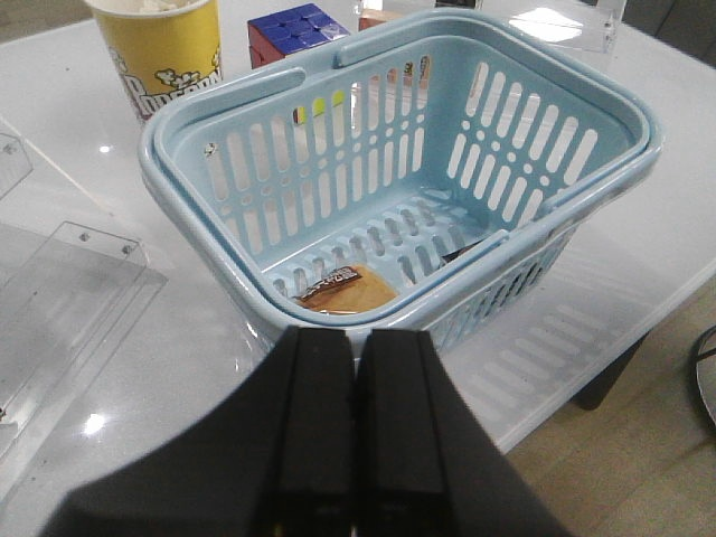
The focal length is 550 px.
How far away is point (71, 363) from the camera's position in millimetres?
447

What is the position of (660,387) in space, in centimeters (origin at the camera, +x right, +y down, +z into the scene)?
(69.8, 33.3, 128.1)

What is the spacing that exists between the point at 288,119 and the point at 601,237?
0.340 m

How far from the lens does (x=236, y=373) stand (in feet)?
1.460

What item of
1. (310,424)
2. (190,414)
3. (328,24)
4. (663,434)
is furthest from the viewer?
(663,434)

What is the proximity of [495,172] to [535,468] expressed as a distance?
2.835 feet

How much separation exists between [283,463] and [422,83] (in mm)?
464

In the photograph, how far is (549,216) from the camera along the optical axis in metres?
0.313

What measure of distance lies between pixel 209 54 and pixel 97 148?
191mm

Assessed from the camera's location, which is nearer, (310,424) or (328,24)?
(310,424)

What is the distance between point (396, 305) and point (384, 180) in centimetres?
29.1

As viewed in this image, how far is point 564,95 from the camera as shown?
16.76 inches

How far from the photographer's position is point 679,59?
0.786 meters

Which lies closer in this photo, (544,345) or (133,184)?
(544,345)

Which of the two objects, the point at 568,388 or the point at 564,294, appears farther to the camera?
the point at 564,294

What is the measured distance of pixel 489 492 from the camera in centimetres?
7.0

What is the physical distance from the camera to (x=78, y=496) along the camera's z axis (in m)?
0.062

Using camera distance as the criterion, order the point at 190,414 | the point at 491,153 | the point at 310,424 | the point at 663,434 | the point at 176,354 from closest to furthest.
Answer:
1. the point at 310,424
2. the point at 190,414
3. the point at 176,354
4. the point at 491,153
5. the point at 663,434

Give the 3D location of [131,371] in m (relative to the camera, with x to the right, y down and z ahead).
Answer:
(-0.183, 0.103, 0.444)

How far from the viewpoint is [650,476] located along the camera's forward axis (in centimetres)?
114.6

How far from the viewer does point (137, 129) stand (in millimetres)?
644

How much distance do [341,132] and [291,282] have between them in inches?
5.58

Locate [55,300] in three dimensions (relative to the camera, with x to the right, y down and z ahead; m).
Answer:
(-0.266, 0.050, 0.485)
